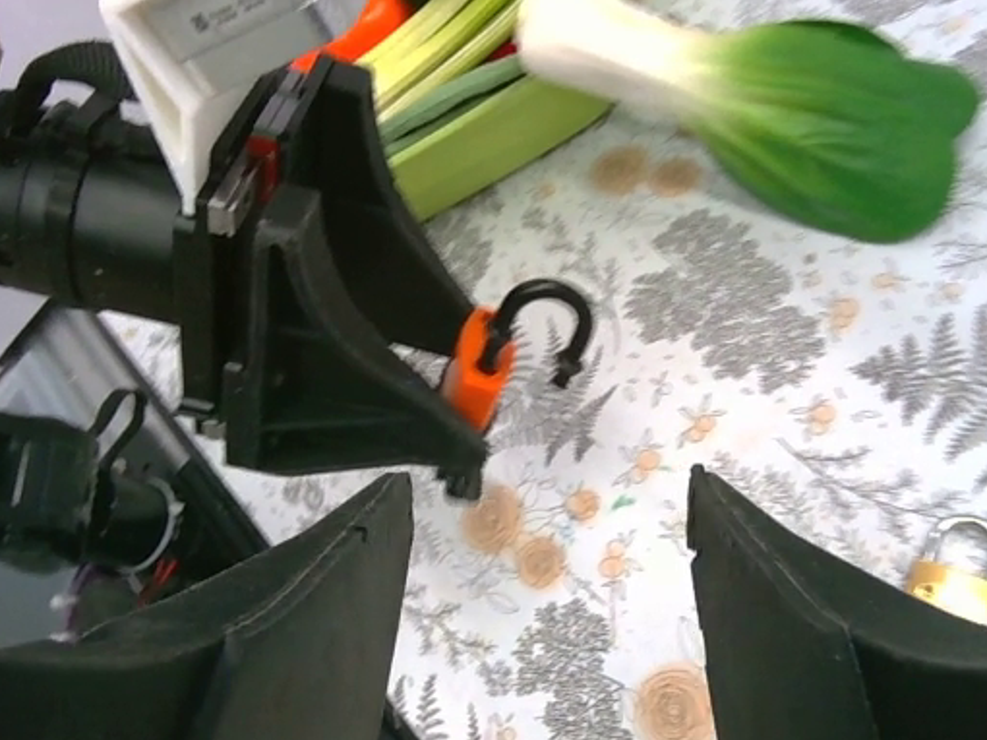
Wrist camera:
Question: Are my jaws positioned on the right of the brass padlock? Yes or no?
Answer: No.

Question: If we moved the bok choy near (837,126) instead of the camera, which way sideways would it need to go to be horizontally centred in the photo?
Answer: left

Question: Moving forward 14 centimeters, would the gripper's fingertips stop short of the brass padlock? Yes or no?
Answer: No.

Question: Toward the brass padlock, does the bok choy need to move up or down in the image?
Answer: down

